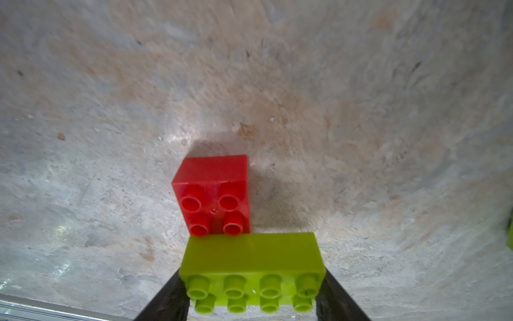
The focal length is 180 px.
What's nearer the fingertips, the lime brick at (251, 258) or the red brick at (214, 194)?
Answer: lime brick
